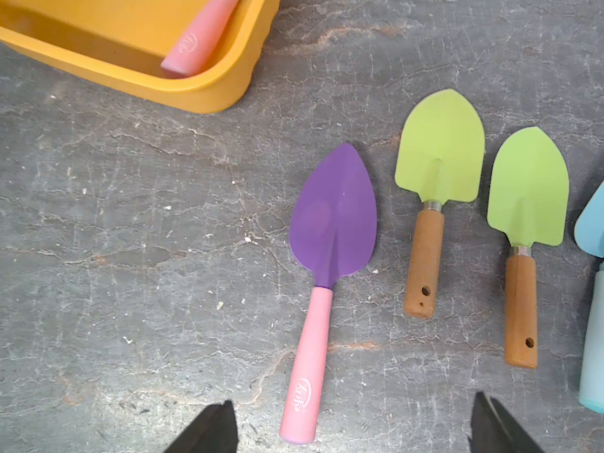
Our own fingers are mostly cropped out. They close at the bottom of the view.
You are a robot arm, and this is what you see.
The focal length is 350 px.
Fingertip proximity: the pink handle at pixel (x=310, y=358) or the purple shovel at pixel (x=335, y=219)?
The pink handle
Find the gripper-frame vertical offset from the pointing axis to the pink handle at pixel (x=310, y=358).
Down: 10.5 cm
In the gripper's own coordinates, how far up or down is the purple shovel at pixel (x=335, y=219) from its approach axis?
Down: 3.3 cm
